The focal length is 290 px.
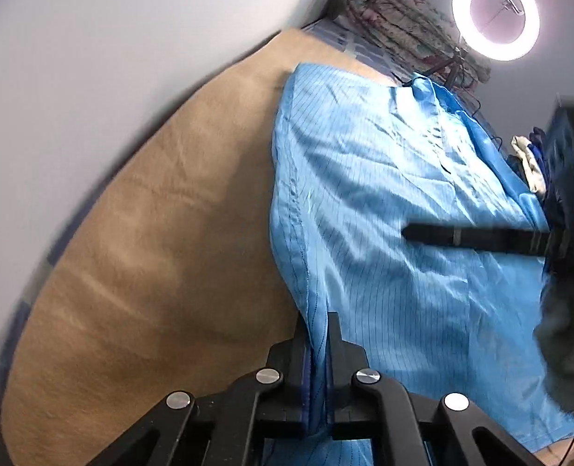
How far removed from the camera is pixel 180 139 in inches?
9.06

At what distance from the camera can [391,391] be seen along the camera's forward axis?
66mm

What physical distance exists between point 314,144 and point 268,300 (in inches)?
6.69

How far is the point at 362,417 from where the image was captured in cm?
6.3

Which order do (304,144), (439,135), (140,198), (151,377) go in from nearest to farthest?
(151,377), (140,198), (304,144), (439,135)

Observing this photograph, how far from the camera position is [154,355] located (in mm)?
135

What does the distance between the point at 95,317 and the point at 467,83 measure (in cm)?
145.7

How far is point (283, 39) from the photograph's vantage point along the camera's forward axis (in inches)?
18.83

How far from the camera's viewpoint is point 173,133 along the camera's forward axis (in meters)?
0.229

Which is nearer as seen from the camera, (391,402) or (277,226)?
(391,402)

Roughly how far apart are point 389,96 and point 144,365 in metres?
0.519

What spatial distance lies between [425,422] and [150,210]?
19.6cm

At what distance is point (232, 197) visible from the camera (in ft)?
0.702

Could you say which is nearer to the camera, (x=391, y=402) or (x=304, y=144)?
(x=391, y=402)

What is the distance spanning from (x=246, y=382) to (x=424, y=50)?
131.9 centimetres

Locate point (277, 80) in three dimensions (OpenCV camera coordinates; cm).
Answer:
(-1.6, -20.9, 35.5)

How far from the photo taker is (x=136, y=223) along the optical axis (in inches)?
6.90

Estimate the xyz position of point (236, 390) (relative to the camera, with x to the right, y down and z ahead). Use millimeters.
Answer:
(-15, 44, 71)

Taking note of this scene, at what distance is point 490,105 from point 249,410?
2.025 metres

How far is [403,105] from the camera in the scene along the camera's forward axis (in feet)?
1.474

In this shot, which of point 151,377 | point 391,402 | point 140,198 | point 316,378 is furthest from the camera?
point 140,198

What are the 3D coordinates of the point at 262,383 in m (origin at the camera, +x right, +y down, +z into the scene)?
(-0.008, 0.043, 0.074)

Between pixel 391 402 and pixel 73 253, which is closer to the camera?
pixel 391 402
